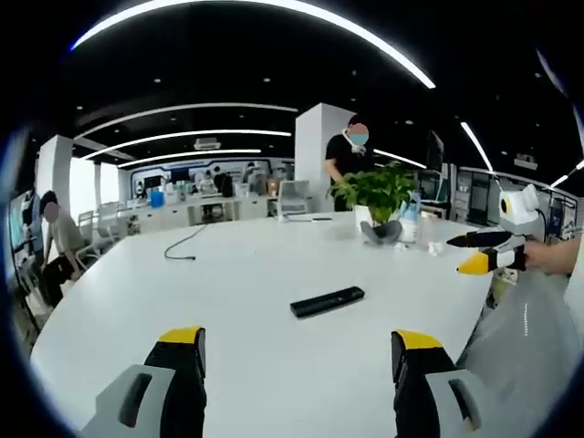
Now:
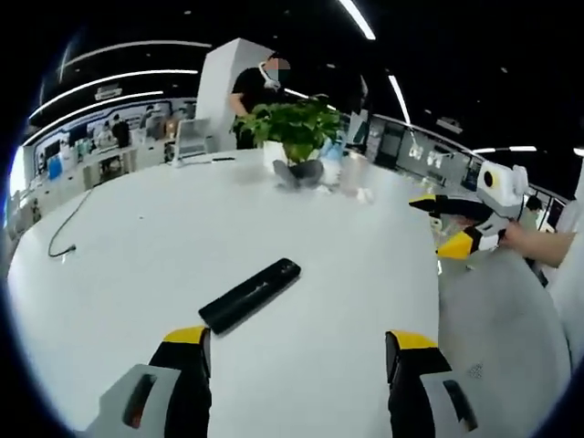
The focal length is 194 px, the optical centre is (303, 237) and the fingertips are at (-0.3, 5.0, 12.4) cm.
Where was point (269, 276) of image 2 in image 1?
[343, 295]
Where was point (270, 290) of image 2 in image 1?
[342, 302]
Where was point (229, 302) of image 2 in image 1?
[313, 302]
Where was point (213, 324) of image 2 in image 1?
[299, 311]
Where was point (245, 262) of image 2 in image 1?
[329, 286]
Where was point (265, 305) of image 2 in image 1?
[336, 310]
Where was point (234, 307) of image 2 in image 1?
[316, 306]
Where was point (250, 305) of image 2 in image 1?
[326, 307]
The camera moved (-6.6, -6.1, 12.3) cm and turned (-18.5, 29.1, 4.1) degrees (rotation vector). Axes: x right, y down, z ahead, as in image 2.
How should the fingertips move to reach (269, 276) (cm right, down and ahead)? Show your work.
In image 1: (343, 295)
Lens distortion: small
Without the rotation = (343, 295) rotated by (18.5, -29.1, -4.1) degrees = (243, 231)
Disparity in y = 231 - 276 = -45 px
Pixels from centre = 231 - 237 = -6 px
Depth = (focal length * move down - pixels from centre * move ahead) / disparity = (194 * (-6.1) - (-6) * 12.3) / (-45) = (-1183.4 - (-73.8)) / (-45) = -1109.6 / (-45) = 24.7 cm
Right of the camera ~ -4.4 cm
Down from the camera ~ 5.1 cm
Offset = (right, down, depth) - fingertips = (-4.4, 5.1, 24.7) - (-0.3, 5.0, 12.4) = (-4.1, 0.1, 12.3) cm
Between the fingers? no
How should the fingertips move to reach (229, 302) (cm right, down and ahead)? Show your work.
In image 1: (313, 302)
Lens distortion: small
Without the rotation = (313, 302) rotated by (18.5, -29.1, -4.1) degrees = (212, 242)
Disparity in y = 242 - 302 = -60 px
Pixels from centre = 242 - 237 = 5 px
Depth = (focal length * move down - pixels from centre * move ahead) / disparity = (194 * (-6.1) - 5 * 12.3) / (-60) = (-1183.4 - 61.5) / (-60) = -1244.9 / (-60) = 20.7 cm
Right of the camera ~ -8.6 cm
Down from the camera ~ 7.6 cm
Offset = (right, down, depth) - fingertips = (-8.6, 7.6, 20.7) - (-0.3, 5.0, 12.4) = (-8.3, 2.6, 8.3) cm
Between the fingers? no
